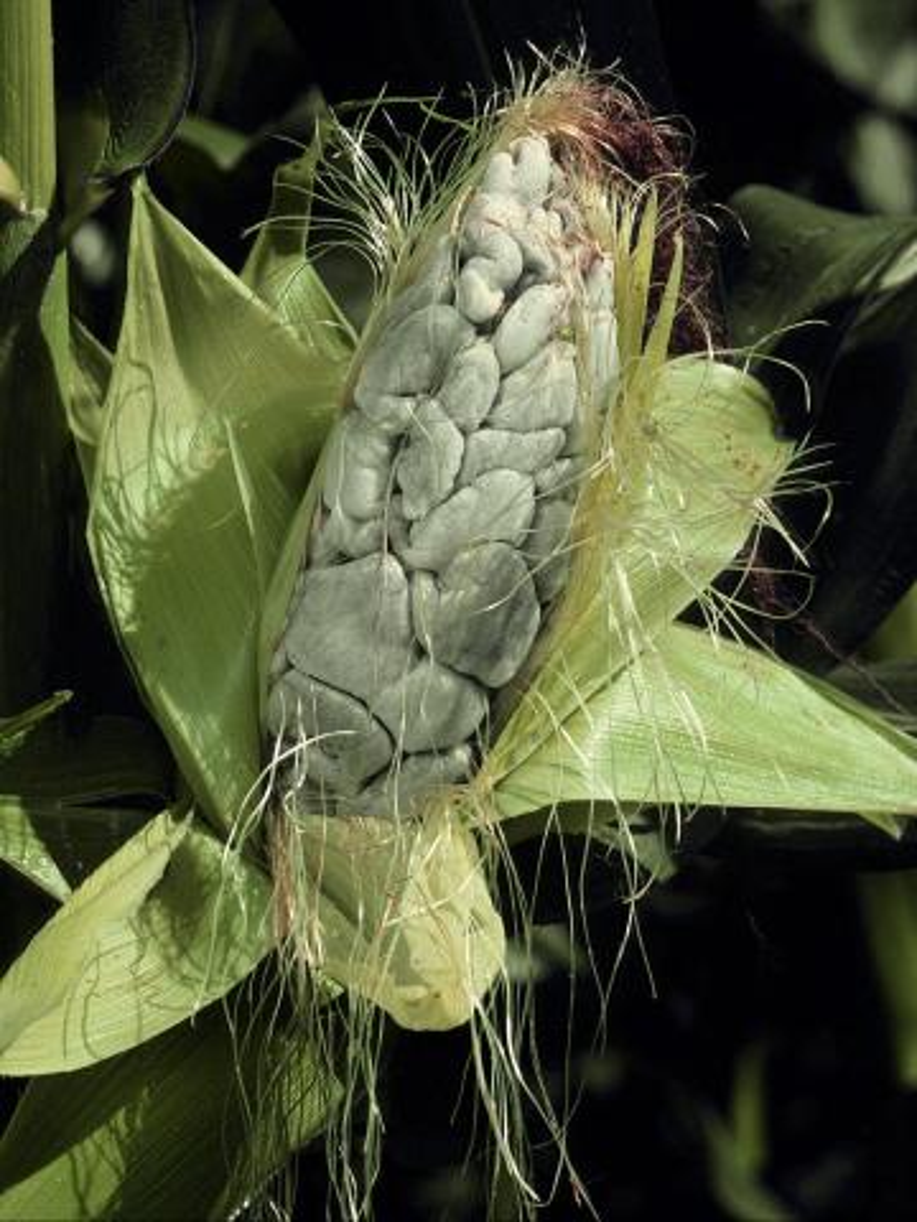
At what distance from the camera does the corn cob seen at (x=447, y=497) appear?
Around 86.0 cm.
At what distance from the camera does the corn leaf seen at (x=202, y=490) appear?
Around 90.3 cm.
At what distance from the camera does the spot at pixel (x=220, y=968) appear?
Around 90.4 cm.
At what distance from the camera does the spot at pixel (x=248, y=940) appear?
Around 91.3 cm.
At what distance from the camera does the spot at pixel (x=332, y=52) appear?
Around 105.1 cm.
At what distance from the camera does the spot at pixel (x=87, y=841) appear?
Around 92.7 cm.
